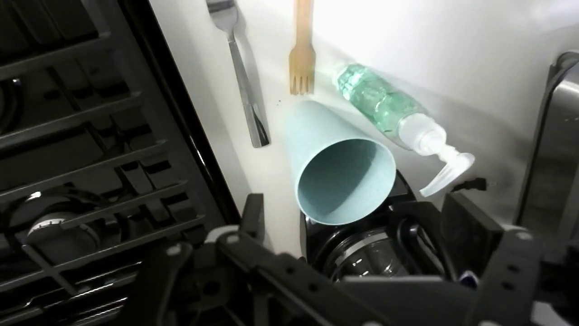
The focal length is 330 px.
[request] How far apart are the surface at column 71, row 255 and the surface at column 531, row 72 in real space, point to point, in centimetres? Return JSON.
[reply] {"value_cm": 61.0}
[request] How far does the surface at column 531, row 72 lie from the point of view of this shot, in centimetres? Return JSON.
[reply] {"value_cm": 41.7}
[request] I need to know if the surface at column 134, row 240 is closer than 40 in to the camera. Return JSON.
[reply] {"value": true}
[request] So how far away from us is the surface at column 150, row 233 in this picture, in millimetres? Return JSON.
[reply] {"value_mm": 376}
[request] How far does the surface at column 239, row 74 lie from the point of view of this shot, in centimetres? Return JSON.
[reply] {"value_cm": 33.3}
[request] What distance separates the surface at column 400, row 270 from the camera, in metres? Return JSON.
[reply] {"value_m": 0.371}
